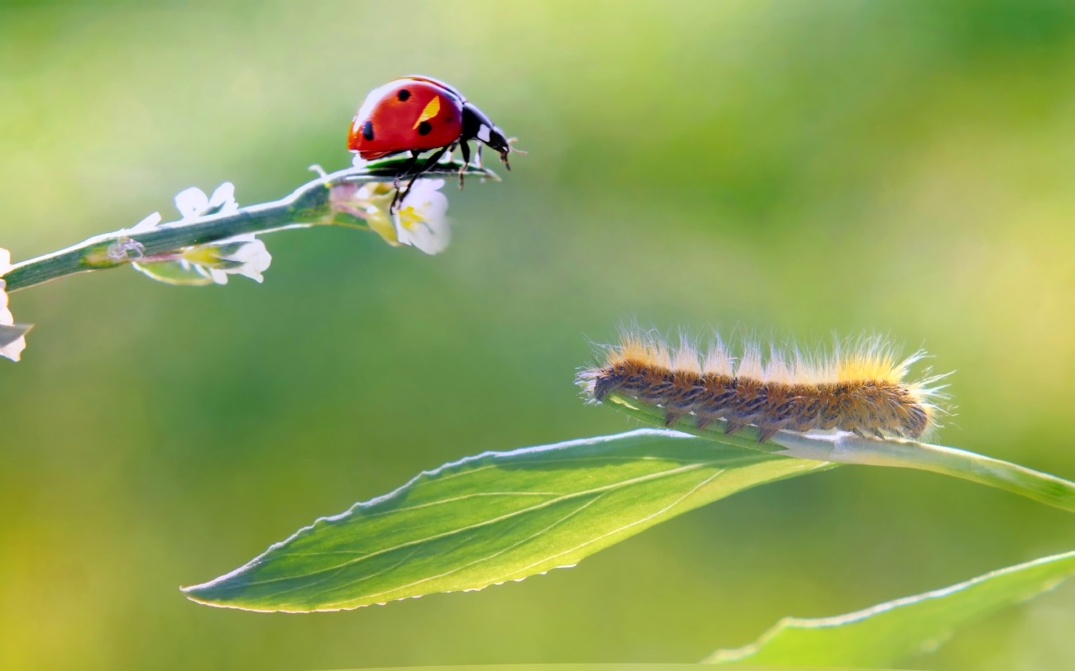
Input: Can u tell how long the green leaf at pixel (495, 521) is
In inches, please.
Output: Looks like 1 inch.
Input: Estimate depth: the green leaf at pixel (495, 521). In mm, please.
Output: I'd say 33 millimeters.
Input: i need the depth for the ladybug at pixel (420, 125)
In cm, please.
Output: I'd say 4 centimeters.
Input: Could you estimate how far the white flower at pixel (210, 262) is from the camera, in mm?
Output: 30 millimeters, roughly.
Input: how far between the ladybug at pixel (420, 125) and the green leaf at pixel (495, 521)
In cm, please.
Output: Looks like 2 centimeters.
